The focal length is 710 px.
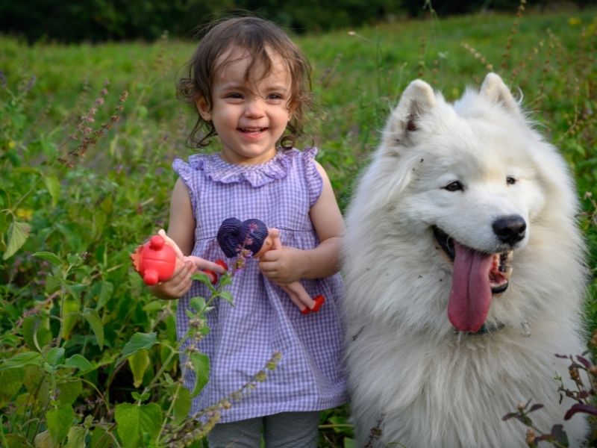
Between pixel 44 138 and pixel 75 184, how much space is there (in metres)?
0.77

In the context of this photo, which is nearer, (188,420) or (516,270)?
(188,420)

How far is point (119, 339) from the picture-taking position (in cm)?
374

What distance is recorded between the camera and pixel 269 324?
2936 mm

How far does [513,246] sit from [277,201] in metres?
0.98

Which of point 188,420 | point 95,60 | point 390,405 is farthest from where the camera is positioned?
point 95,60

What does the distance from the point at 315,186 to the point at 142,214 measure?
1629 millimetres

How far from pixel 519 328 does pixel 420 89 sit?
0.99 metres

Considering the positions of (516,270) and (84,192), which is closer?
(516,270)

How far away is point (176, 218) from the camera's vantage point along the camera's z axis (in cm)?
303

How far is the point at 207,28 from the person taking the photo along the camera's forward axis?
3314 millimetres

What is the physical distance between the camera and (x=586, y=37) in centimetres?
562

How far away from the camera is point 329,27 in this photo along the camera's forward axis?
1387 inches

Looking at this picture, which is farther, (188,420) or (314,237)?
(314,237)

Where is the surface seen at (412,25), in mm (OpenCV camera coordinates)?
(3636, -6331, 22797)

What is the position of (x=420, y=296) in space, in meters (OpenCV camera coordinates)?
(0.47, 0.28, 2.75)

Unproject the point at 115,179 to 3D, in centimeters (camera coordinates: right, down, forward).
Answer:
(-115, -28, 447)

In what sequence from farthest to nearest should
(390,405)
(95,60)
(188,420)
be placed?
(95,60) → (390,405) → (188,420)

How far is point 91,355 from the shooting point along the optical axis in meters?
3.77

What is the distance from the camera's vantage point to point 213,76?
291 cm

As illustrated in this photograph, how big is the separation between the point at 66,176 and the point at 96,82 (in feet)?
34.5

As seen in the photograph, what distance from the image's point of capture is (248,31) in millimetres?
2910

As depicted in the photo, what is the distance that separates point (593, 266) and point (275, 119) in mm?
1702
